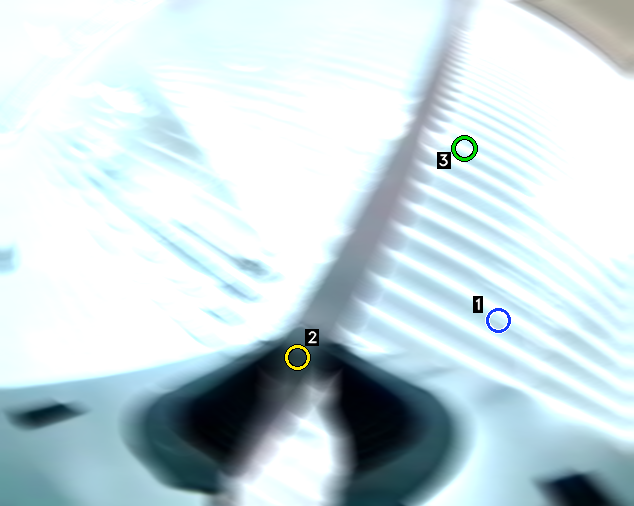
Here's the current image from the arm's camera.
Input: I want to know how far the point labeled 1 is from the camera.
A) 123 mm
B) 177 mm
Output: A)
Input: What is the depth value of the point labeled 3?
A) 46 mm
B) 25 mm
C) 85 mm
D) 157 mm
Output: D)
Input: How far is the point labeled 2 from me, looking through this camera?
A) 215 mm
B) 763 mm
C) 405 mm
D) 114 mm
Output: D)
